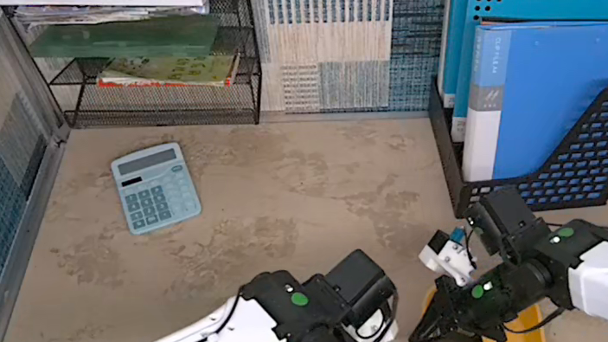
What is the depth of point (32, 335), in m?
0.964
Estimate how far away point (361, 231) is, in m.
1.070
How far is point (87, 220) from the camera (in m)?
1.098
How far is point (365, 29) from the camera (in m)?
1.135
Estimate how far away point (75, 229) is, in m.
1.089
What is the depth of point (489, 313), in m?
0.735
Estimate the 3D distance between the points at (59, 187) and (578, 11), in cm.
89.7
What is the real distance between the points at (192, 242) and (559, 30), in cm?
64.5
